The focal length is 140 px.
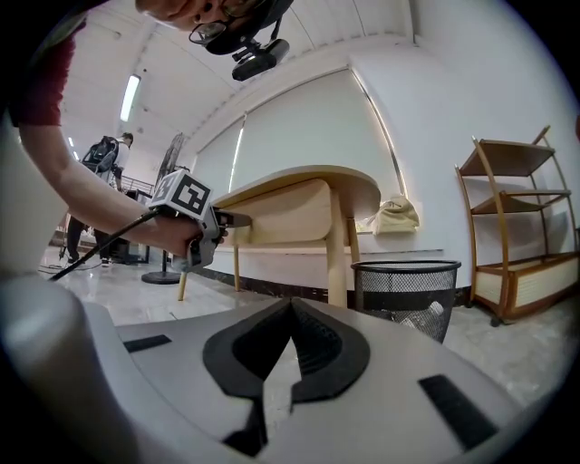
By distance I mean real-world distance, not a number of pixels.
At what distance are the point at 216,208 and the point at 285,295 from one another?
0.753 meters

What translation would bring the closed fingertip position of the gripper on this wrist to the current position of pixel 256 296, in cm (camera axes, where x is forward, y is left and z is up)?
(73.7, 23.3, -38.3)

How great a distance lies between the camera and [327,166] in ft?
0.757

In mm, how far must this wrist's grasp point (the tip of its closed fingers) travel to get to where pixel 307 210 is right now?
170

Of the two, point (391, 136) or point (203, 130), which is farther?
point (203, 130)

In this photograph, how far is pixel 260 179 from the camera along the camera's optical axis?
0.277 m

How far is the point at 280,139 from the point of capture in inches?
53.72

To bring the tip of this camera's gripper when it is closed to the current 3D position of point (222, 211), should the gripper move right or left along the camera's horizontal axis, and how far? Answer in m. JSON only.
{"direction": "left", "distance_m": 0.120}

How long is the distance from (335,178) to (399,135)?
0.872 m

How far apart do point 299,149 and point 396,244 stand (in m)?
1.155

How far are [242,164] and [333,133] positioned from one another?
115.6 cm

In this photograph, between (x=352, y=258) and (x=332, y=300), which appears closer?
(x=332, y=300)

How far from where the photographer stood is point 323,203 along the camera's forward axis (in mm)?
233

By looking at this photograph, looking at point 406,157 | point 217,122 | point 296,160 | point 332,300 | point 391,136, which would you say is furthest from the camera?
point 217,122

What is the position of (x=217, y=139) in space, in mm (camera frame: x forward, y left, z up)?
(2254, 1484, 1837)

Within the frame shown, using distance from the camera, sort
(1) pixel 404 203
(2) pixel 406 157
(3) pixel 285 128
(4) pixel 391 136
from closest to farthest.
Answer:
(1) pixel 404 203
(2) pixel 406 157
(4) pixel 391 136
(3) pixel 285 128

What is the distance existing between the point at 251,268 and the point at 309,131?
4.500 feet

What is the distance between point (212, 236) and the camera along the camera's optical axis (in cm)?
20.7

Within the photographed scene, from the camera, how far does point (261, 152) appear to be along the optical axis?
4.842 feet

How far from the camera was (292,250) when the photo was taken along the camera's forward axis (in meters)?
0.852

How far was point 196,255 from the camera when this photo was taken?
7.80 inches

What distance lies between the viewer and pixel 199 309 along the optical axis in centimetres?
55.6

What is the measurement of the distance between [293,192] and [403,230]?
1.771 feet

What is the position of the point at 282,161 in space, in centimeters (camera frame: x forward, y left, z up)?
(129.2, 10.0, 69.4)

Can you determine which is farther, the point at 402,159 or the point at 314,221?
the point at 402,159

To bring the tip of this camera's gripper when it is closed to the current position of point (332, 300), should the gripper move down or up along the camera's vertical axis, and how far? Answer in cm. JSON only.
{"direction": "down", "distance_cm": 7.2}

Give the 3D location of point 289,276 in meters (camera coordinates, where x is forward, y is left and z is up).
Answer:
(0.829, 0.017, -0.285)
